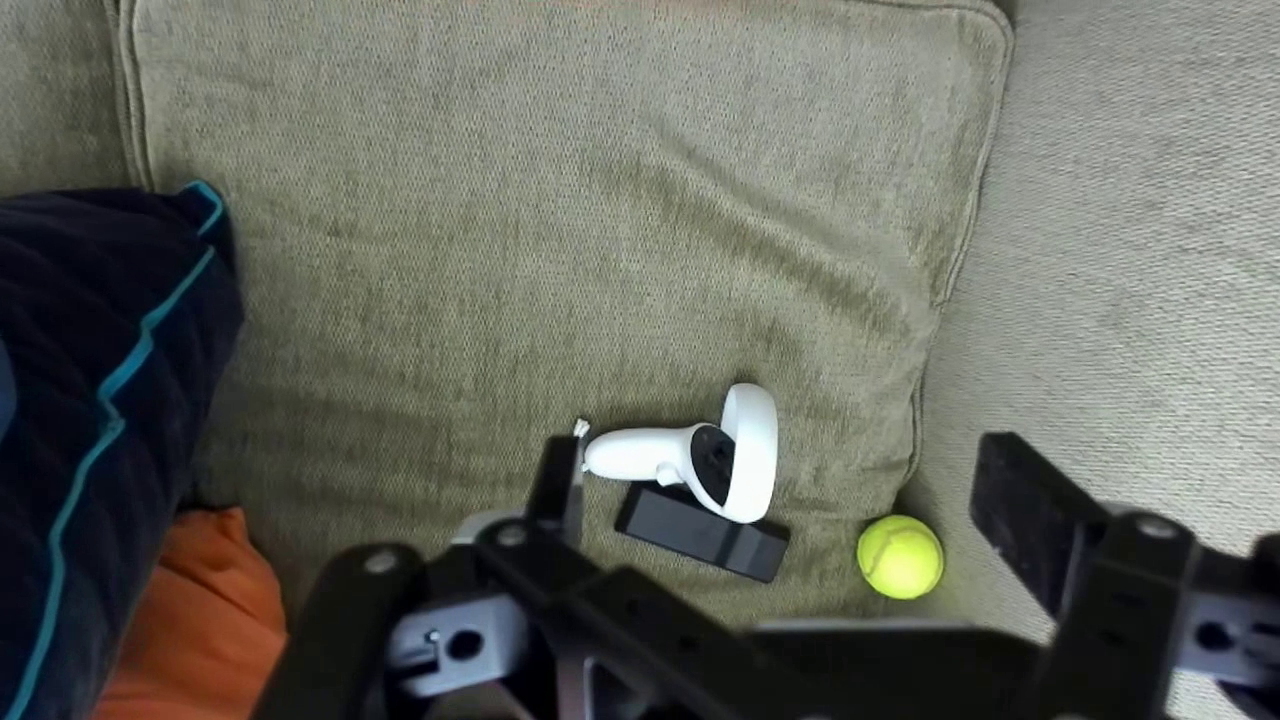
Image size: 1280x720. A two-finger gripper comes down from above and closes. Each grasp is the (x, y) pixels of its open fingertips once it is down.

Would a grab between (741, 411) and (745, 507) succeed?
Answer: No

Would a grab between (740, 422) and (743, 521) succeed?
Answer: No

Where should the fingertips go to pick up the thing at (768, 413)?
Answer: [[693, 454], [793, 466]]

